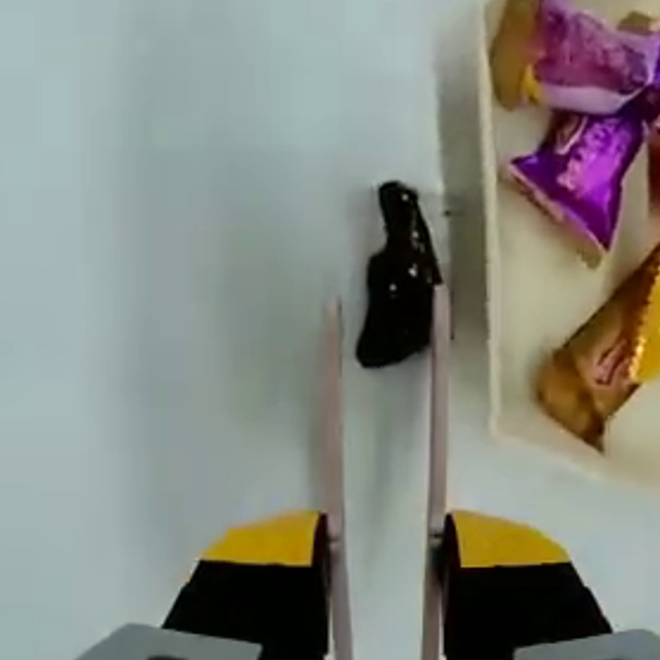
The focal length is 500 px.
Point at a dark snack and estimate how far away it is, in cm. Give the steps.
Location: (404, 274)
Endpoints: (392, 363), (415, 191)
Size in pixels = √((415 − 392)² + (363 − 191)²) = 174 px
True size ≈ 4.9 cm
Distance from the camera = focal length × true size / size in pixels = 500 × 4.9 / 174 = 14.1 cm
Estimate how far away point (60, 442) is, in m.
0.14
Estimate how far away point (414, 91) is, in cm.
14.6
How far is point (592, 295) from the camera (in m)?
0.15
